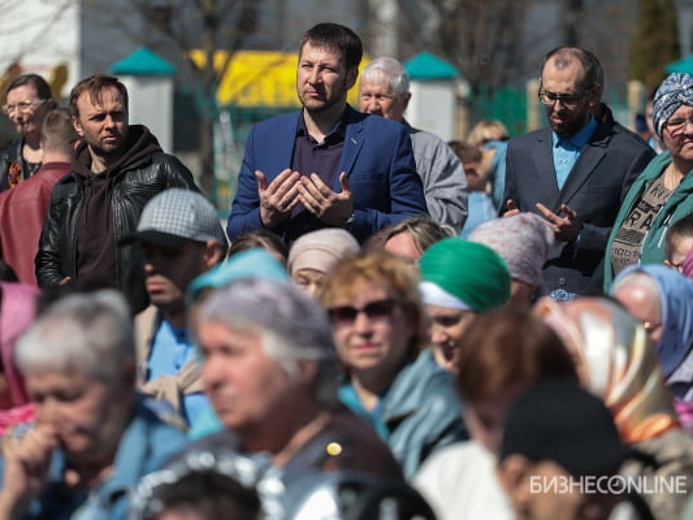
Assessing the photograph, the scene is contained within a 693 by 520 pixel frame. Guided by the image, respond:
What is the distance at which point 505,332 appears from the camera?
781 cm

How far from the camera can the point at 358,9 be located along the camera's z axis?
70.3 meters

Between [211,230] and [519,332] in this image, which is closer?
[519,332]

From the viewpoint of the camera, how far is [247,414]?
793 centimetres

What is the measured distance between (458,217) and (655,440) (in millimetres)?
8276

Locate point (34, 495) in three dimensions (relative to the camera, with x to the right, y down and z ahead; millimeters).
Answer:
(-823, 622, 8560)

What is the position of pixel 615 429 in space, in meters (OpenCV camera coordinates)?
(0.60, 0.38, 7.29)

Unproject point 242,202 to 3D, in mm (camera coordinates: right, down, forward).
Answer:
(-478, -266, 14913)

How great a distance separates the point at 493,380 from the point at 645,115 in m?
19.6

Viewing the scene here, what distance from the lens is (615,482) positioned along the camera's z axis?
7459 millimetres

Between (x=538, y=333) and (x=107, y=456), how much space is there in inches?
53.3

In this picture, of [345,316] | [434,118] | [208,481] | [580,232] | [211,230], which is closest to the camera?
[208,481]

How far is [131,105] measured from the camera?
36.6 meters

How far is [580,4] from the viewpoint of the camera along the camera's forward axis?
234 ft

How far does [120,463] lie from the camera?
8381mm

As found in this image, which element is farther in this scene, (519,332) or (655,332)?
(655,332)

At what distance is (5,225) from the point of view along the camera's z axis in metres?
17.3

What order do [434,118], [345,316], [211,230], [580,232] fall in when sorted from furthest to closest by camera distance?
[434,118] > [580,232] > [211,230] > [345,316]

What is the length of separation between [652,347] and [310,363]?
4.24 feet

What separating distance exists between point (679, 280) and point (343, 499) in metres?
3.32

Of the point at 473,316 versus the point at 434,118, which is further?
the point at 434,118

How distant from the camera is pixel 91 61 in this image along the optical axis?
5736 cm

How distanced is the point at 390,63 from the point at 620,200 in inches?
88.2
